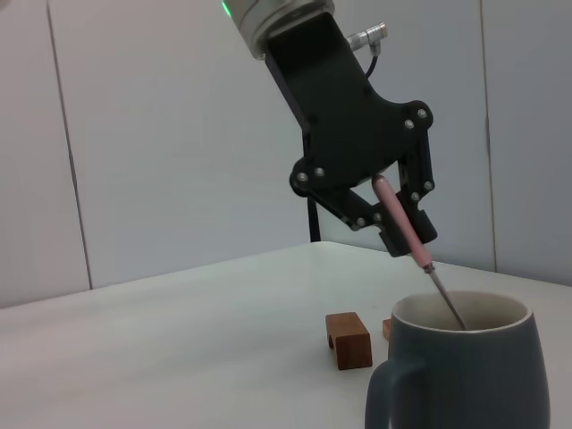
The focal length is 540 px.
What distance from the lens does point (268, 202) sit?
3.354 ft

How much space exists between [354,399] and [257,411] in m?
0.07

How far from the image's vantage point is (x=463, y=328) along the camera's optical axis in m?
0.35

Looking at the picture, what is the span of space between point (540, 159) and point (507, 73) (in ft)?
0.36

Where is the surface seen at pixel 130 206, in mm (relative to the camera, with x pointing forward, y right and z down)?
(886, -263, -16)

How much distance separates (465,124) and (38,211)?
0.63 metres

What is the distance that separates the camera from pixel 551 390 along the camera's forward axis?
0.40m

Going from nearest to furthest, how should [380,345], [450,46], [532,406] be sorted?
[532,406] < [380,345] < [450,46]

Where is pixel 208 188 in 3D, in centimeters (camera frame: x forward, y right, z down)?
(95.5, -14.7, -4.9)

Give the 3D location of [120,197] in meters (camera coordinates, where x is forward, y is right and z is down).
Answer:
(0.875, -0.277, -0.029)

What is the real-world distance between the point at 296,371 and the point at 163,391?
11.4 cm

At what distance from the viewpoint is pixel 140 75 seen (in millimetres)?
872

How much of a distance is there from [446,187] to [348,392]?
1.425ft

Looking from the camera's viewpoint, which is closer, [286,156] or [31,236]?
[31,236]

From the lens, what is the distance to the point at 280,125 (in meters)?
1.02

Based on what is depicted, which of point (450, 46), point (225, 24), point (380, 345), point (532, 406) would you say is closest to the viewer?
point (532, 406)

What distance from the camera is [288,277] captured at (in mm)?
815

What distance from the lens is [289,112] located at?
1.03 metres

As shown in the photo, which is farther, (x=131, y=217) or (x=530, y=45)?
(x=131, y=217)

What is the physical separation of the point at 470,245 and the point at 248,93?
472 mm

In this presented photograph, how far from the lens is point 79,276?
0.85 meters

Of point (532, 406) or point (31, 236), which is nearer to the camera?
point (532, 406)

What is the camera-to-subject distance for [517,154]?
667 millimetres
